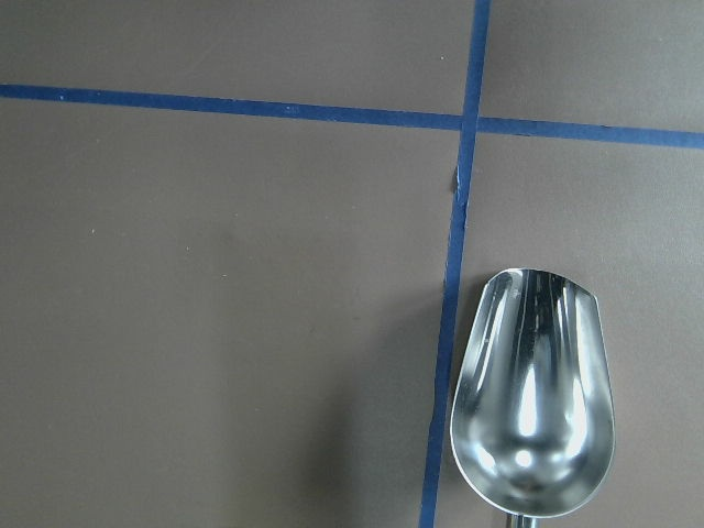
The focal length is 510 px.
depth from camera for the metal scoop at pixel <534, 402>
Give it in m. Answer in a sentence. As far as I can tell, the metal scoop at pixel <534, 402> is 0.325 m from the camera.
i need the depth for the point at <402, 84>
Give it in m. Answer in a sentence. The point at <402, 84> sits 0.342 m from the camera.
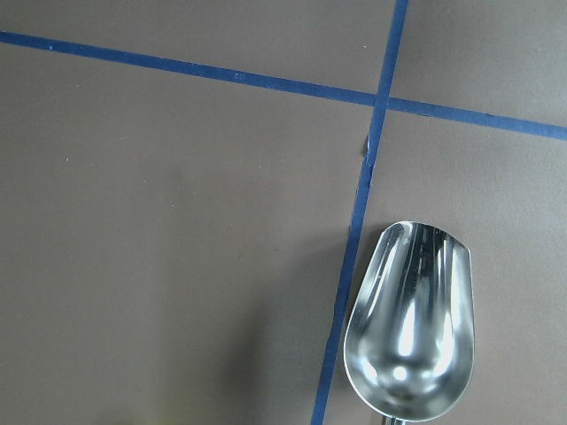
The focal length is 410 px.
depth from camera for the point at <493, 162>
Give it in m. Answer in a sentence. As far as I can tell, the point at <493, 162> is 0.335 m from the camera.
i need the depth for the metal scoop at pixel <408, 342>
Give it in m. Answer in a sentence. The metal scoop at pixel <408, 342> sits 0.327 m from the camera.
